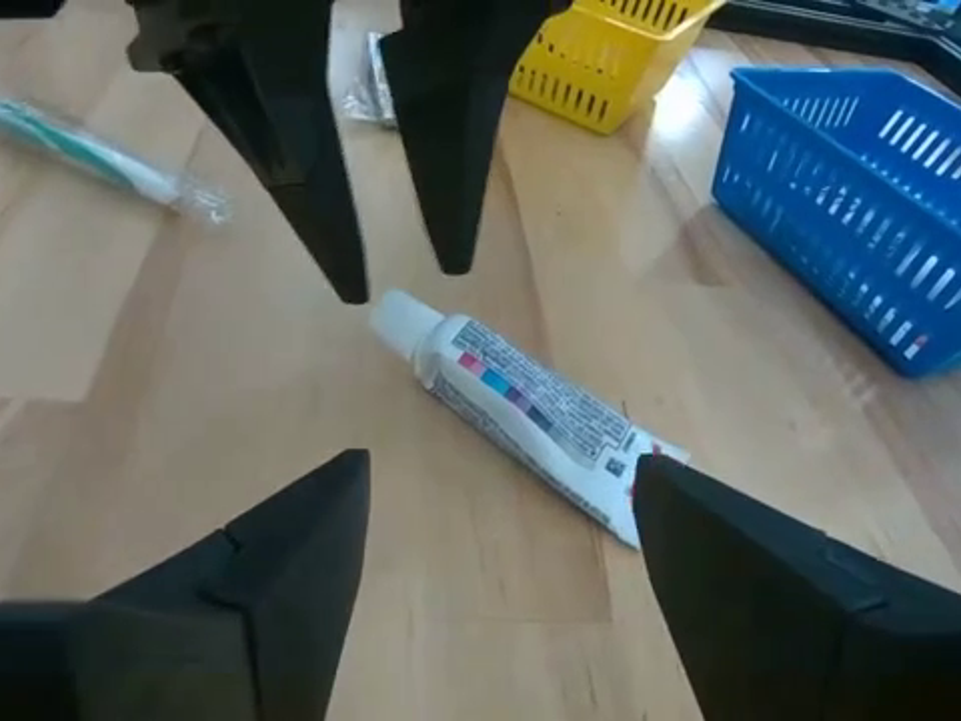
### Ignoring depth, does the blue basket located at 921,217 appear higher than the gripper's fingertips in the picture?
Yes.

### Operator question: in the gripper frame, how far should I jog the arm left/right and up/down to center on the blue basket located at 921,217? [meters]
The in-plane displacement from the gripper axis to the blue basket located at 921,217 amounts to 0.148 meters to the right and 0.026 meters up.

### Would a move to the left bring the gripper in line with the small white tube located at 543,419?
No.

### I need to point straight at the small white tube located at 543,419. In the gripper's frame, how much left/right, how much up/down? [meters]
The in-plane displacement from the gripper axis to the small white tube located at 543,419 amounts to 0.013 meters to the right and 0.021 meters down.

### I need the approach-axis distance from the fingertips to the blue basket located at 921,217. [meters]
The blue basket located at 921,217 lies ahead of the gripper tips, along the gripper axis, by 0.127 meters.

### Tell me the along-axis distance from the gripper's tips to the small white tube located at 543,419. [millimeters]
For the fingertips to be even with the small white tube located at 543,419, the arm must advance 66 millimeters.

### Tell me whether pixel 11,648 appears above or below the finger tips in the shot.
In the shot, pixel 11,648 is below the finger tips.

